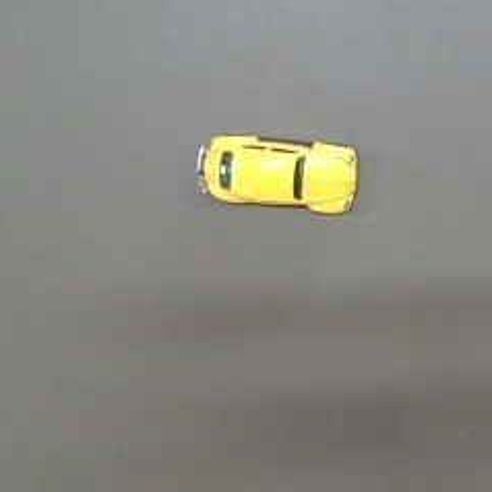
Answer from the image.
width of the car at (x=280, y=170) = 4.3 cm.
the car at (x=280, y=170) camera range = 53.4 cm.
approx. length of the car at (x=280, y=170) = 11.0 cm.
